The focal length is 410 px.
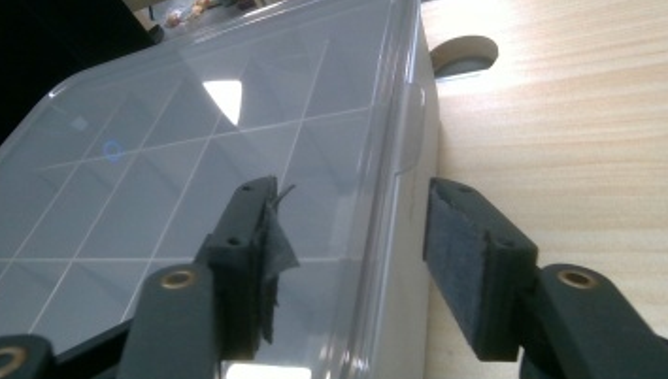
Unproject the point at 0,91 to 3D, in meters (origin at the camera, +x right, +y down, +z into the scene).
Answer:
(-0.604, -0.178, 0.704)

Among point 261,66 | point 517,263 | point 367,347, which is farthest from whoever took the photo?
point 261,66

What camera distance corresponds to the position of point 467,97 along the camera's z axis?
281mm

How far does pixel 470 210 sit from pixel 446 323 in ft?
0.40

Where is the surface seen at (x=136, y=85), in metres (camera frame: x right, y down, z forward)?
(-0.151, -0.079, 0.303)

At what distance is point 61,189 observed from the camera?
0.27 metres

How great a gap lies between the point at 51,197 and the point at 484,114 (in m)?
0.29

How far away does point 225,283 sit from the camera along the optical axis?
74mm

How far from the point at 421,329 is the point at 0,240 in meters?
0.26

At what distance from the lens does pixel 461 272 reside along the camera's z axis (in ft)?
0.28

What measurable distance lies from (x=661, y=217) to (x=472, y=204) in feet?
0.51

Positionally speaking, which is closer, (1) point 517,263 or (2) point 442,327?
(1) point 517,263

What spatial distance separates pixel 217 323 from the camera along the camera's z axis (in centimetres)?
6.5

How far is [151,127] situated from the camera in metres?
0.28

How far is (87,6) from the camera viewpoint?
805 millimetres

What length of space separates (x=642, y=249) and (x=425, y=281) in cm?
9.4

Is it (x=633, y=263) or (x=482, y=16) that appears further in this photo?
(x=482, y=16)

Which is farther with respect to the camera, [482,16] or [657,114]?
[482,16]

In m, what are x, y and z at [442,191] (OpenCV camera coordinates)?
(0.025, 0.000, 0.097)

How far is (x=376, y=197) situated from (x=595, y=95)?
0.18 meters

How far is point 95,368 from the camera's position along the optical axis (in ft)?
0.21

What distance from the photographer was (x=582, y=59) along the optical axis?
263 millimetres

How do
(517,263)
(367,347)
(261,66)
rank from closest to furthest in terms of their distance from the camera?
1. (517,263)
2. (367,347)
3. (261,66)
